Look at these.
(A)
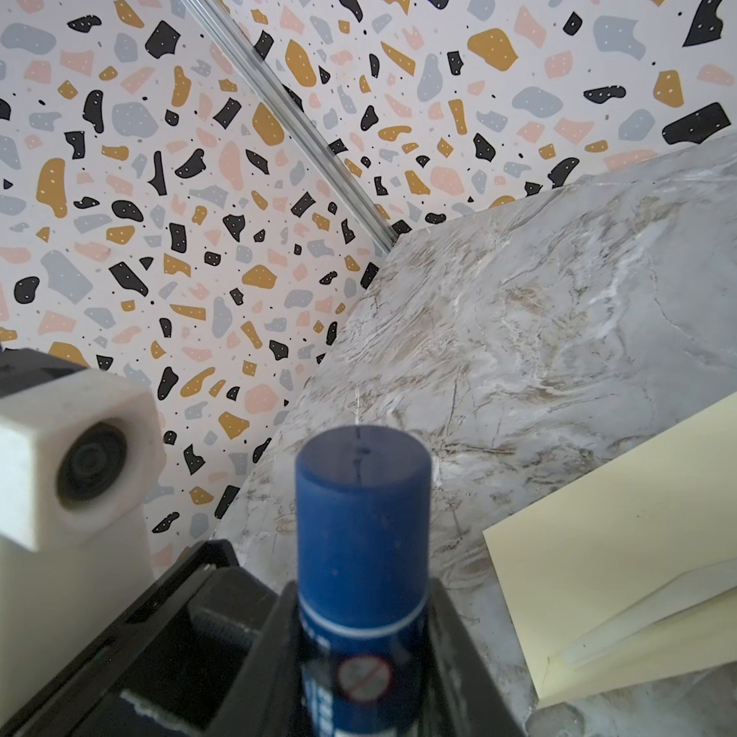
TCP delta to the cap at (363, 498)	Right: 0.00 metres, then up: 0.04 metres, then back: 0.01 metres
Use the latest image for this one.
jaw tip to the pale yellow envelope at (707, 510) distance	0.27 metres
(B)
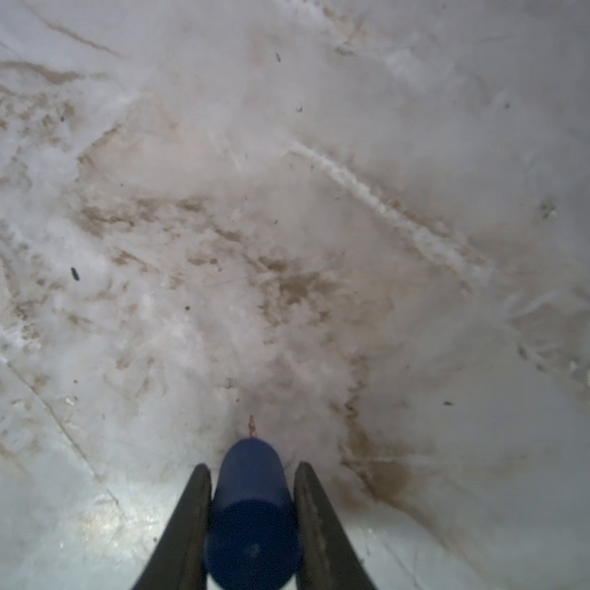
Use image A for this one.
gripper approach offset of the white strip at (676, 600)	0.09 metres
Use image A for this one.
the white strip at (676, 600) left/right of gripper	Right
